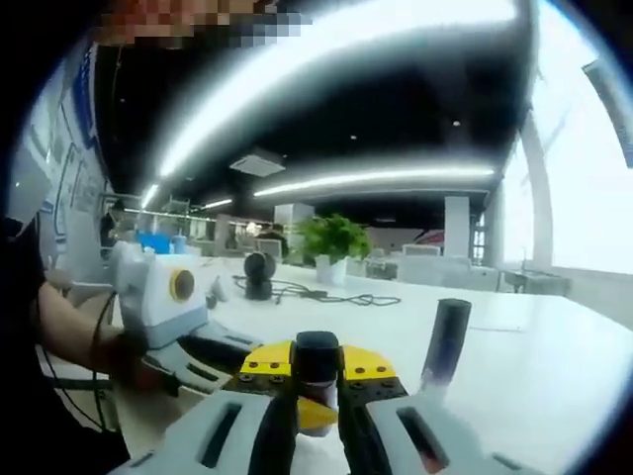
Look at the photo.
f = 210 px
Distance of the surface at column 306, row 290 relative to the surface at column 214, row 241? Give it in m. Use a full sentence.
The 3D distance between the surface at column 214, row 241 and the surface at column 306, row 290 comes to 4.77 m.
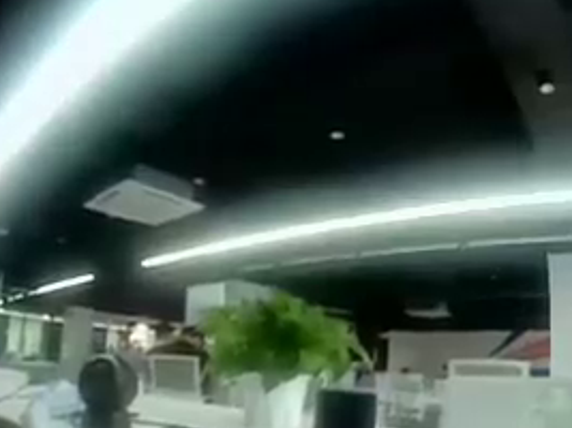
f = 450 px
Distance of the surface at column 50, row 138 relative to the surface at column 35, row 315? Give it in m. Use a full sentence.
The 3D distance between the surface at column 35, row 315 and the surface at column 50, row 138 comes to 2.52 m.
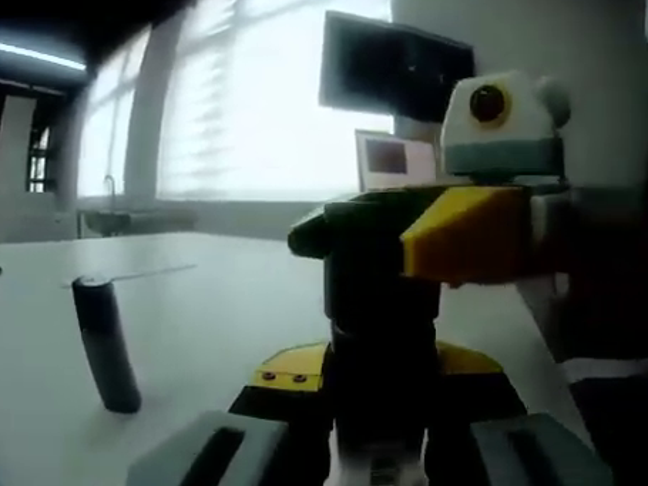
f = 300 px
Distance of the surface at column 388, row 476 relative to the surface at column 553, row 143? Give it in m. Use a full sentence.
The 3D distance between the surface at column 553, row 143 and the surface at column 388, row 476 comes to 0.19 m.
